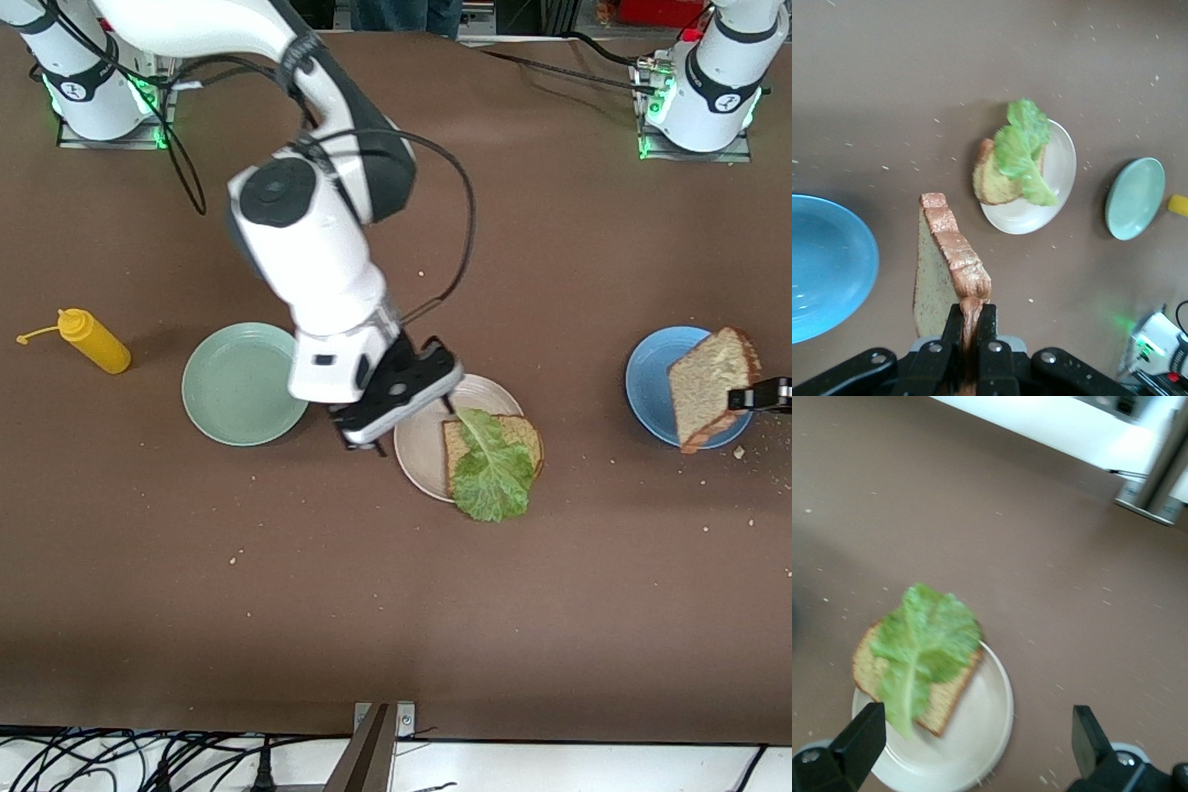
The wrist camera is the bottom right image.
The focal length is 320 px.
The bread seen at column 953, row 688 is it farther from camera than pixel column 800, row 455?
No.

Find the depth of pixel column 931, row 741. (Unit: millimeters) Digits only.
394

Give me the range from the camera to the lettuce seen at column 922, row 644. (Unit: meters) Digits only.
0.395

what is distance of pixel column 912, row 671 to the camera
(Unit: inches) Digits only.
15.5

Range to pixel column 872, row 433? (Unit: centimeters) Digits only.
56.4

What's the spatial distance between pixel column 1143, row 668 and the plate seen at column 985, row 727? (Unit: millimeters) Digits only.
207

